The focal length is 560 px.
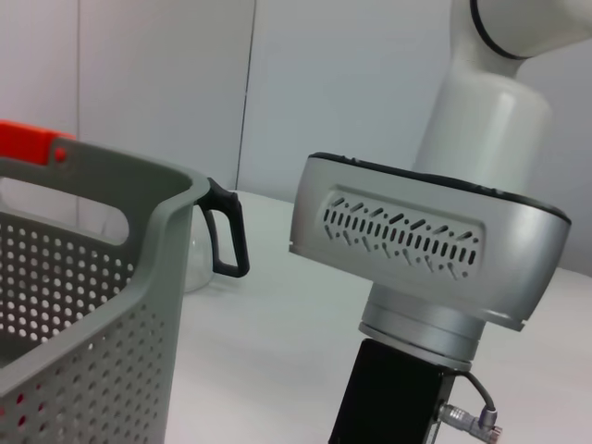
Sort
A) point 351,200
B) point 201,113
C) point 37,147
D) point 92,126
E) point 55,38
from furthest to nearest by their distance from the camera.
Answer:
point 201,113, point 92,126, point 55,38, point 37,147, point 351,200

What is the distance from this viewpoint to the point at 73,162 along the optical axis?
0.373 meters

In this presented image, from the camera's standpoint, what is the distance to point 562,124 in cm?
83.7

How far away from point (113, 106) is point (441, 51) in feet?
1.607

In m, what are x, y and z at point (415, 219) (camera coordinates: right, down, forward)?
(0.054, -0.003, 0.243)

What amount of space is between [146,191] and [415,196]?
18.3cm

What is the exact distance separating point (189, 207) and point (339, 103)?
25.41 inches

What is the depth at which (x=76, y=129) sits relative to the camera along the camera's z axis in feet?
1.929

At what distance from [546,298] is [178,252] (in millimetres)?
574

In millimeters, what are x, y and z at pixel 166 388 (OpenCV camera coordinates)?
(-74, 98, 340)

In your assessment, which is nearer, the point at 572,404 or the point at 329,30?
the point at 572,404

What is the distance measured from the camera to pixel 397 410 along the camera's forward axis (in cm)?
26.1

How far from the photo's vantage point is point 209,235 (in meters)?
0.614

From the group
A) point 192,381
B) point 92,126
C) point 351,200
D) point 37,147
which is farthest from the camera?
point 92,126

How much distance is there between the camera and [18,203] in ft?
1.775

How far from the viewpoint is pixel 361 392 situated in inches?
10.60

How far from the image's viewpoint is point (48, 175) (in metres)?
0.383

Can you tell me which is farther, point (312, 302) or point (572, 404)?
point (312, 302)

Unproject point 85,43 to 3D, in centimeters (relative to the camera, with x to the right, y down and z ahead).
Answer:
(-20.5, -18.4, 57.1)

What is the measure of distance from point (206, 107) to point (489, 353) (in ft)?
1.695

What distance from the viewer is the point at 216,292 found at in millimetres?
609

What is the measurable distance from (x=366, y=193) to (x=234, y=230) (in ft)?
1.140
